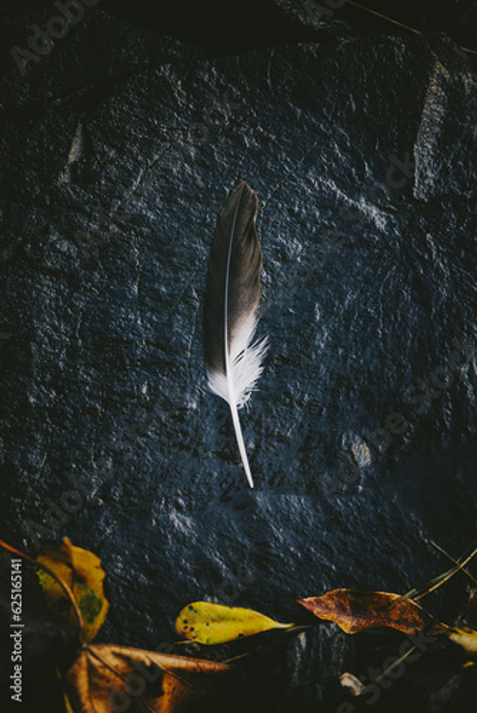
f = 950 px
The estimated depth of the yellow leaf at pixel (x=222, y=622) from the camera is 39 cm.
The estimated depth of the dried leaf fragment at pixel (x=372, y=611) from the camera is 40 cm.
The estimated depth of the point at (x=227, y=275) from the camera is 42 cm.
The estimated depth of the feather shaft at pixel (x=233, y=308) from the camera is 42 cm.
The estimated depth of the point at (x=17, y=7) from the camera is 43 cm.
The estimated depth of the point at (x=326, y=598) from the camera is 40 cm.
